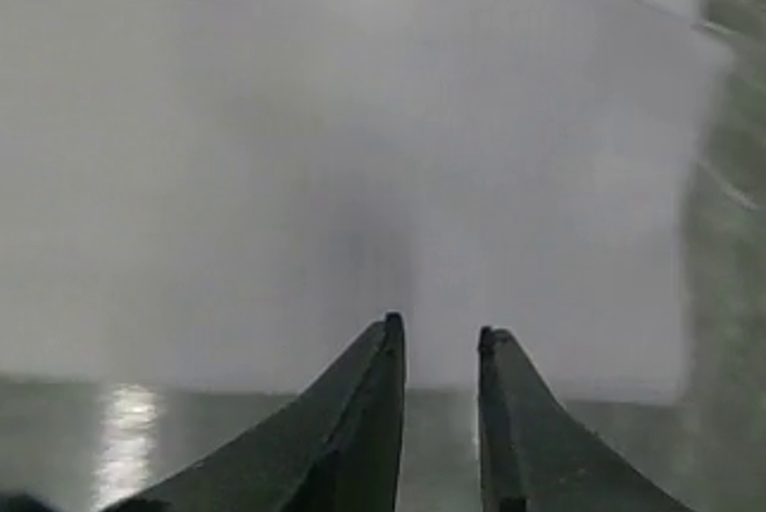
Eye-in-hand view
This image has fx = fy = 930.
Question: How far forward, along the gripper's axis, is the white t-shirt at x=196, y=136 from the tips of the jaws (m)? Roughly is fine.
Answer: About 0.07 m along the axis.

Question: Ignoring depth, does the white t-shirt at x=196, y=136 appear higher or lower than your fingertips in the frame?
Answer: The white t-shirt at x=196, y=136 is higher in the frame.

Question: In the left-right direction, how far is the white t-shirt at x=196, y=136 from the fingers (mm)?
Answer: 57 mm left, approximately.

